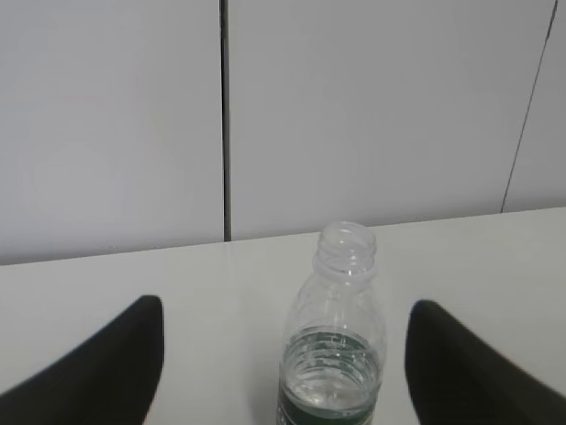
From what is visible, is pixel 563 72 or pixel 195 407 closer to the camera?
pixel 195 407

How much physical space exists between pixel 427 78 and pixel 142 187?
1.120ft

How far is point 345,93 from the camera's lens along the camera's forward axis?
0.489 m

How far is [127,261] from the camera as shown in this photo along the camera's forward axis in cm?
47.8

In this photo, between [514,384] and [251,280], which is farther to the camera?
[251,280]

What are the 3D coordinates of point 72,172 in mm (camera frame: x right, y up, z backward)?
(-208, 40, -447)

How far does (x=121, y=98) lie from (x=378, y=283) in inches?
12.21

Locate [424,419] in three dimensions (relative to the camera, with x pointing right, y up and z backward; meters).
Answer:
(0.033, -0.049, -0.109)

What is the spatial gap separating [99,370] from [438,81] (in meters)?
0.522

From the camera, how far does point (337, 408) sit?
233mm

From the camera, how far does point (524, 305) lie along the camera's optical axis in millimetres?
445

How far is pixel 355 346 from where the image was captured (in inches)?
9.26

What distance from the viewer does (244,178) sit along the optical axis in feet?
1.645

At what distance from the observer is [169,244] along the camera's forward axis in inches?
20.38

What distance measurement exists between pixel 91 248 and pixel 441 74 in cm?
44.0

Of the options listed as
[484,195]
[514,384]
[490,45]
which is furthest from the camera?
[484,195]

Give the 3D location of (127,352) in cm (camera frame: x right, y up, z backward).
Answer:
(-3.2, -2.9, -9.4)

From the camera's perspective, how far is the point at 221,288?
1.462 feet

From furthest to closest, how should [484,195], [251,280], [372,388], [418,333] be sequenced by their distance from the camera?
[484,195] → [251,280] → [372,388] → [418,333]

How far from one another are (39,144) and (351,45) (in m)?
0.322

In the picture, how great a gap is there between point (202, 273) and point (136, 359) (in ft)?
1.221

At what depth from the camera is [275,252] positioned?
50.7 cm

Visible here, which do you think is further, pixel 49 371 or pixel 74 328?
pixel 74 328
